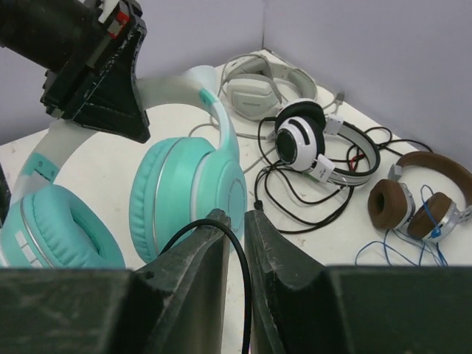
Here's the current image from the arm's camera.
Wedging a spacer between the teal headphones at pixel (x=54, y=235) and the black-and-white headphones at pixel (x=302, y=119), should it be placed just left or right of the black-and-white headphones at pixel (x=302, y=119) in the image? left
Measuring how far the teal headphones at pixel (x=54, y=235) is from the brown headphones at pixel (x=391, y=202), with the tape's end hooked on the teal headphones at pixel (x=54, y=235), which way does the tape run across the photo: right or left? right
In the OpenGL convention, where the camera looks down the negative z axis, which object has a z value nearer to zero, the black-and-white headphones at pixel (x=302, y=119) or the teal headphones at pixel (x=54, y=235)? the teal headphones
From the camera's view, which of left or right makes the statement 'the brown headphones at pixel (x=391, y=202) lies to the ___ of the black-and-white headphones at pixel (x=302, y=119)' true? right
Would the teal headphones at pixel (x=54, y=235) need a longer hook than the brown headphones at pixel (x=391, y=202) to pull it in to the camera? no
